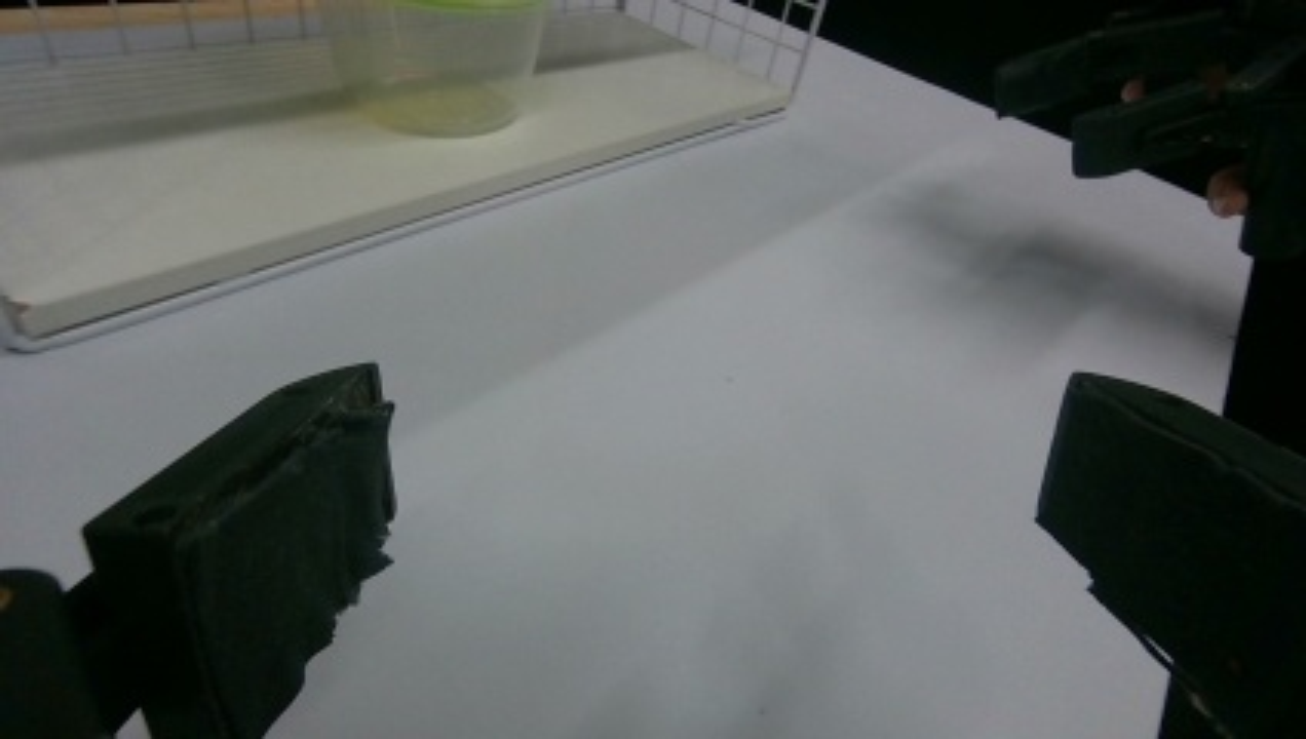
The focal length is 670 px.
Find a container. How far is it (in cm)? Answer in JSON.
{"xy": [432, 56], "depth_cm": 26.1}
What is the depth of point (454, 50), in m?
0.261
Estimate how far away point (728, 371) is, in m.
0.231
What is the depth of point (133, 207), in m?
0.211
